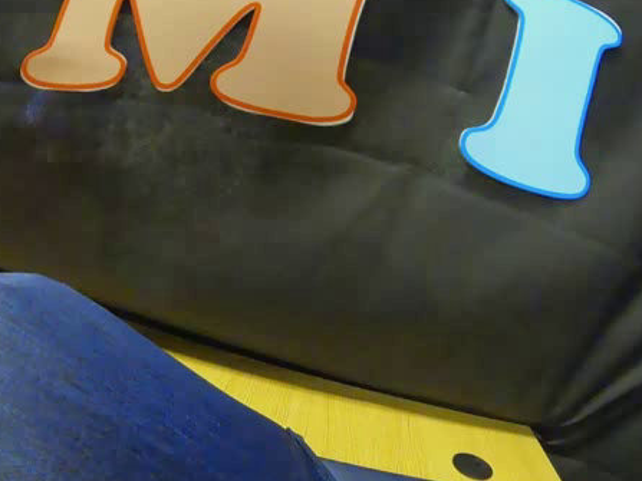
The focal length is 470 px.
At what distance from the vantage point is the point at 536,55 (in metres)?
0.453

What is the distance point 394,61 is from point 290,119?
0.431 ft

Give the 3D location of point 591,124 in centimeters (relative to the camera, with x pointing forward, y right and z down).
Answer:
(47.0, 31.8, -17.1)

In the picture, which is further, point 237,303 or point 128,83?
point 237,303

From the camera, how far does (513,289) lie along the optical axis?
0.516m

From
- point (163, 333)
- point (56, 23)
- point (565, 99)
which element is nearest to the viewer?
point (56, 23)

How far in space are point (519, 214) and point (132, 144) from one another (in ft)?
1.442

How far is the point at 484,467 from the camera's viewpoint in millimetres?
450

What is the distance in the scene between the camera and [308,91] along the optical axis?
460 millimetres

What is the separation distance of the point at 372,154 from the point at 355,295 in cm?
17.9

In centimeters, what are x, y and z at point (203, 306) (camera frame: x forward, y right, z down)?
(52.5, -13.9, 8.6)

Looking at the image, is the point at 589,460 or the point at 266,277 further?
the point at 589,460

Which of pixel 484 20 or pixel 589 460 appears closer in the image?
pixel 484 20

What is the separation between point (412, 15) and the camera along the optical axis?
0.440 metres

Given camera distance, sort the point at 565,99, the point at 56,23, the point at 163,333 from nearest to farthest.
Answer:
the point at 56,23, the point at 565,99, the point at 163,333

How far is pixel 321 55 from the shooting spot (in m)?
0.448

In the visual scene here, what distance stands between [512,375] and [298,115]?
0.448 m

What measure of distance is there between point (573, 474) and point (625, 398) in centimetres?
17.1

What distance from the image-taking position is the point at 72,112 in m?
0.455

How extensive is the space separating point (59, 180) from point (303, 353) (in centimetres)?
38.2

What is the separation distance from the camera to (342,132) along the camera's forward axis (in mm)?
475

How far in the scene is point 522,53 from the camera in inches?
17.81

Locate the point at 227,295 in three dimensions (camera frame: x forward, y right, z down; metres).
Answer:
(0.520, -0.108, 0.070)
